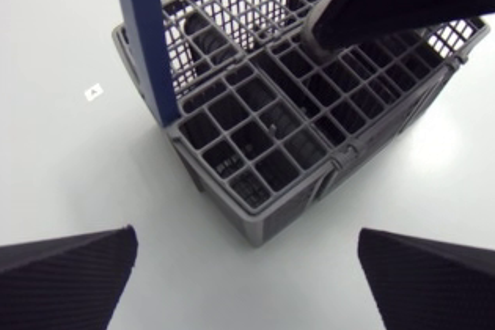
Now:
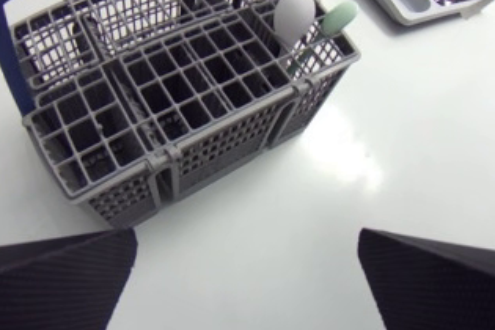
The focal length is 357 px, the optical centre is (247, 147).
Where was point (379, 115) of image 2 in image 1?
[487, 86]
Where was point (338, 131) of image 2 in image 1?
[457, 106]
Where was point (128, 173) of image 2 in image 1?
[314, 176]
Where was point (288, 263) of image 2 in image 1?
hidden
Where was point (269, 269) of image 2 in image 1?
hidden
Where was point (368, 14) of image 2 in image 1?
out of view
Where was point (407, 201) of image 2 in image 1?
out of view
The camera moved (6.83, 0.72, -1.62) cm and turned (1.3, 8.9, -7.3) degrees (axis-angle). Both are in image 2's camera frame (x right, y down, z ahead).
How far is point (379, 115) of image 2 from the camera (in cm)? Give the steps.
Match in image 1: (487, 86)
Lens distortion: too large to triangulate
Estimated depth ≈ 37.5 cm
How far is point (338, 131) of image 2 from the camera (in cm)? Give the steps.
Match in image 1: (457, 106)
Lens distortion: too large to triangulate
Estimated depth ≈ 35.7 cm
